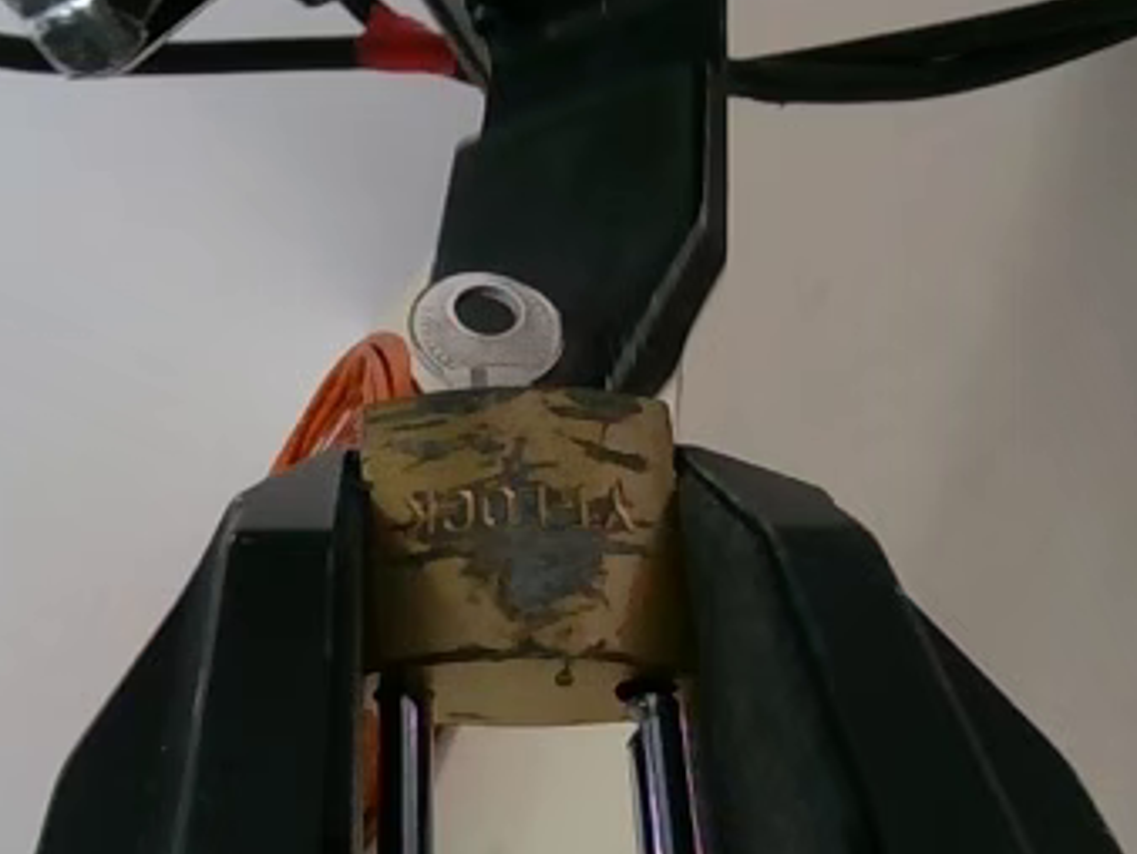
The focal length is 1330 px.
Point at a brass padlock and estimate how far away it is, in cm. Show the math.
Location: (526, 593)
Opposite edges: (523, 390), (529, 722)
Size in pixels = √((529 - 523)² + (722 - 390)²) = 332 px
True size ≈ 2.4 cm
Distance from the camera = focal length · true size / size in pixels = 1330 · 2.4 / 332 = 9.6 cm
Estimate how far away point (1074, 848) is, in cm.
6.3
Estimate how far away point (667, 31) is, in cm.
14.3
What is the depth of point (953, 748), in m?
0.065
